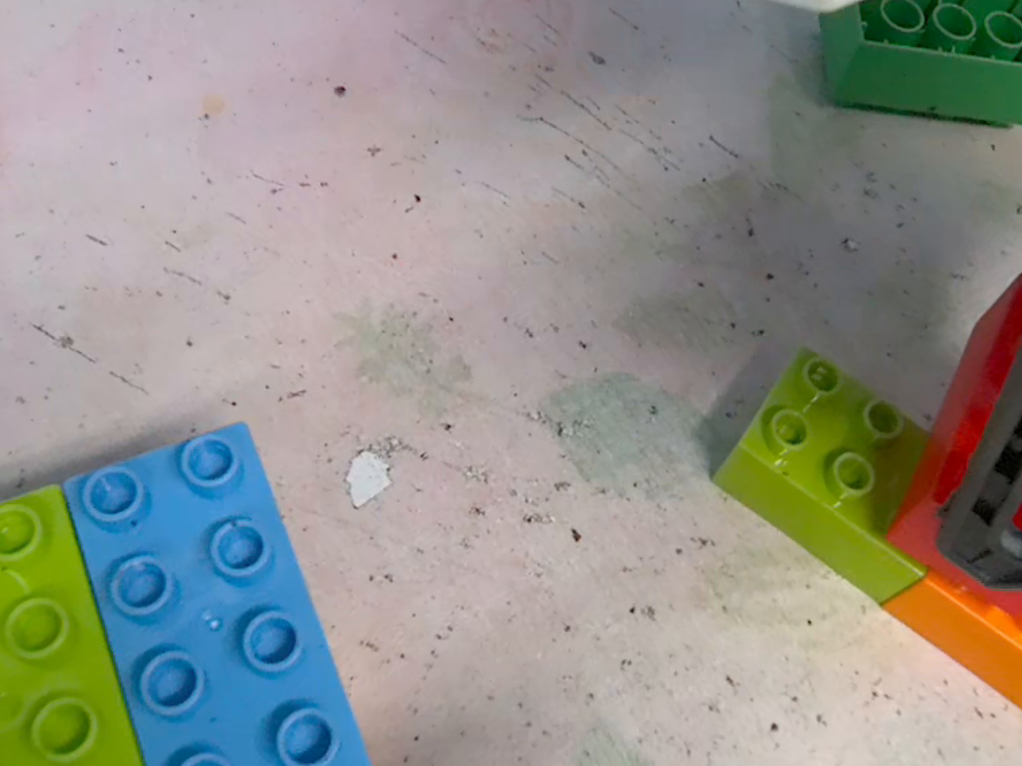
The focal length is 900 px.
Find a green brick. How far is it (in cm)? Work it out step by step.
Position in the image: (822, 464)
Opposite edges: (802, 545), (899, 411)
Apparent span = sqrt((899 - 802)^2 + (545 - 411)^2) = 165 px
Actual span: about 3.5 cm
Distance = focal length * actual span / apparent span = 900 * 3.5 / 165 = 19.1 cm
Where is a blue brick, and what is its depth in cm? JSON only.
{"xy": [240, 710], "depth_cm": 14.3}
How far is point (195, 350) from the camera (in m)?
0.21
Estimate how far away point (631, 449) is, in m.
0.21
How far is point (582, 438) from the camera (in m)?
0.21
